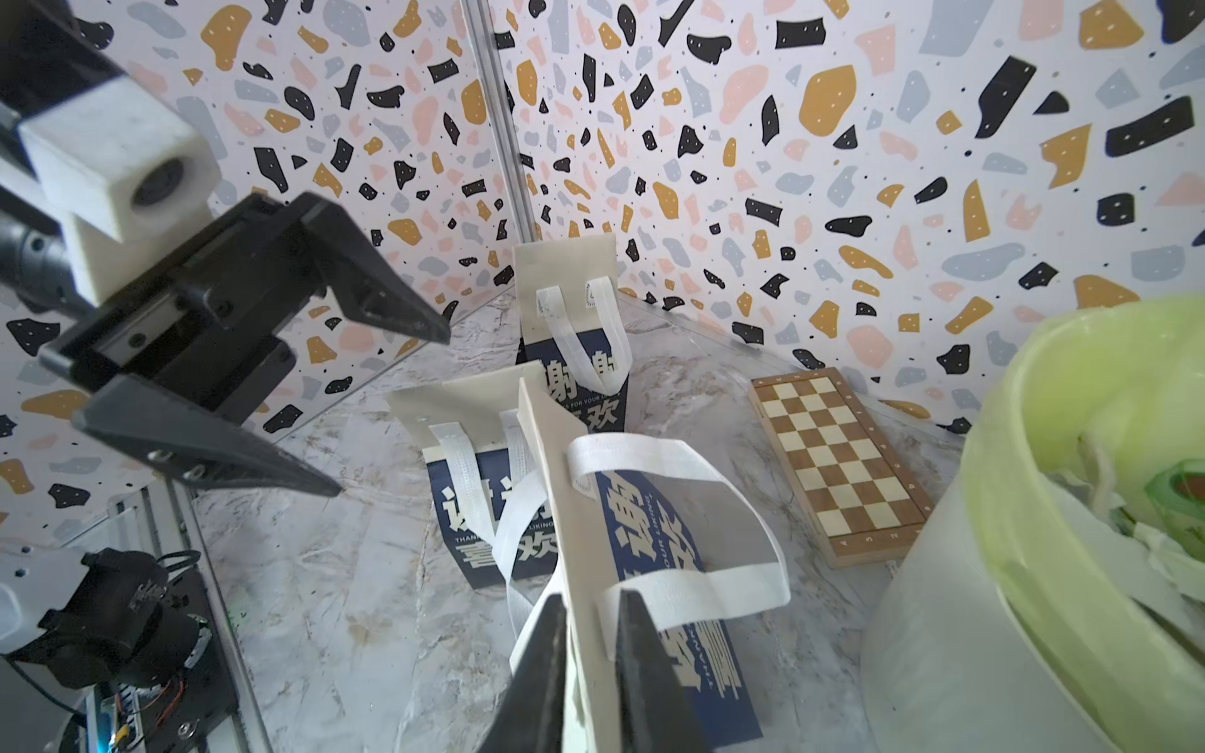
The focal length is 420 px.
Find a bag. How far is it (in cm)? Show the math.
Location: (575, 338)
Endpoints: (521, 334), (625, 332)
Apparent size = √((625 - 521)² + (334 - 332)²) = 104 px
Real size ≈ 11.6 cm
Depth = focal length · real size / apparent size = 420 · 11.6 / 104 = 46.8 cm
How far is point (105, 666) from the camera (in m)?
0.372
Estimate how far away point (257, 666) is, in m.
0.443
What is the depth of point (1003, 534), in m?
0.195
